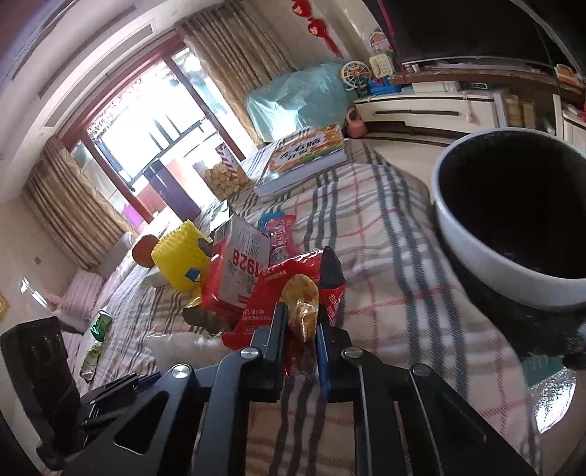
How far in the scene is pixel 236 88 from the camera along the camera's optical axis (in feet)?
6.334

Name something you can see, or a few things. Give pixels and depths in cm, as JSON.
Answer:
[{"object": "white-rimmed black bin", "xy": [461, 249], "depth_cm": 11.7}, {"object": "red snack wrapper", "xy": [293, 277], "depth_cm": 12.3}]

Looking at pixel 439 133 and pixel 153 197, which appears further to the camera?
pixel 153 197

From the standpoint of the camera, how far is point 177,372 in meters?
0.062

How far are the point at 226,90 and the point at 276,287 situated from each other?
2.591 metres

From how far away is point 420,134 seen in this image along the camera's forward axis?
1.209 metres

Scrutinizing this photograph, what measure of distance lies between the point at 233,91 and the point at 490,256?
2658mm

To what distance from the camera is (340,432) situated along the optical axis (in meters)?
0.093

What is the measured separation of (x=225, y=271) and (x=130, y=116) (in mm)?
3670

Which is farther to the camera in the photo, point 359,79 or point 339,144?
point 359,79

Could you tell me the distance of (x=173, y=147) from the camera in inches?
124.84

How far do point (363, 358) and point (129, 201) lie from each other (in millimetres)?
2936

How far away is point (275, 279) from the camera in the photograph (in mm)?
138

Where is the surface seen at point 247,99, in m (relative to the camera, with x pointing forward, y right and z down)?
(1.943, -0.526, -1.595)

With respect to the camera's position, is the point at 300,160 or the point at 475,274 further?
the point at 300,160

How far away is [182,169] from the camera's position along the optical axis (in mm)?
3368

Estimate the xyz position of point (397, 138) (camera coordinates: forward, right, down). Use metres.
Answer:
(1.356, 0.717, -0.805)

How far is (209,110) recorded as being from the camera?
206.4 centimetres
